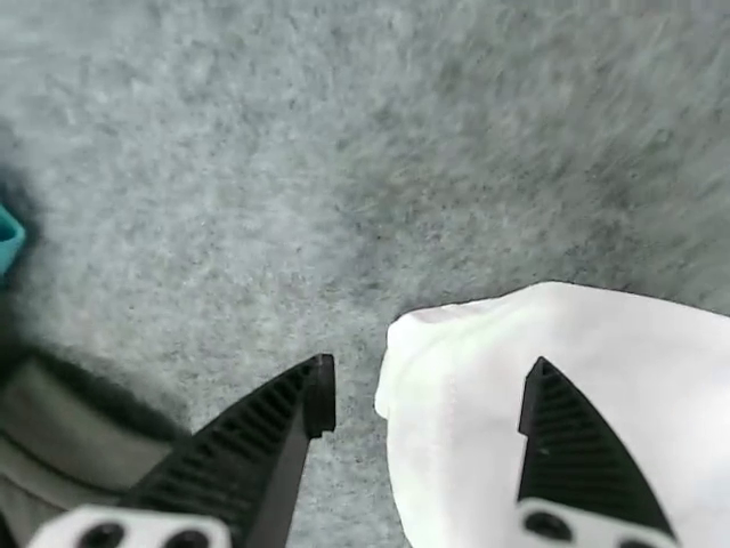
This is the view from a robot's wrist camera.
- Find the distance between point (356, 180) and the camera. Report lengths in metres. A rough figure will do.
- About 0.12m.
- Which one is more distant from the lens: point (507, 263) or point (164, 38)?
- Point (507, 263).
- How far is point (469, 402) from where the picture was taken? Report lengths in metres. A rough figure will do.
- About 0.15m.
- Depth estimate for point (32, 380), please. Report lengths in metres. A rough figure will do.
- About 0.14m.
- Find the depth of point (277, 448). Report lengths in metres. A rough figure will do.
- About 0.09m.
